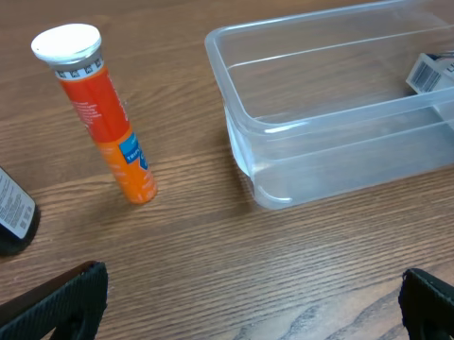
From the tips of the fingers, how far forward along the approach axis is the white cap seen at (63,45)? Report lengths in meters.
0.099 m
What advance is still needed to bring the fingertips level with the container seen at (332,119)? Report lengths in meters.
0.092 m
Gripper needs to go left or right to reach the container seen at (332,119)?
right
What left-right and up-down translation of the end effector aligns it with the white cap seen at (63,45), leaving depth alone? Report lengths in meters.
0.097 m to the left; 0.061 m up
